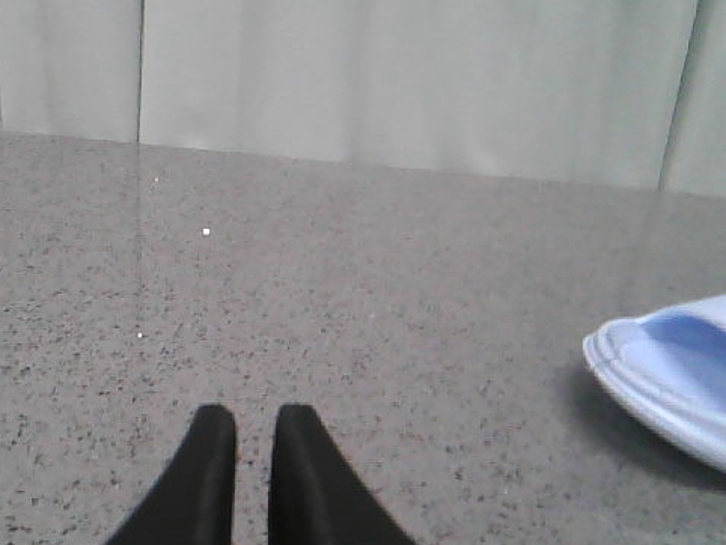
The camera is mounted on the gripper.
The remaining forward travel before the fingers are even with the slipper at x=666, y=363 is 17.1 cm.
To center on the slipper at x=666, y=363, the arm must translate right.
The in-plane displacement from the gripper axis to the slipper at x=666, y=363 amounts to 17.0 cm right and 8.0 cm down.
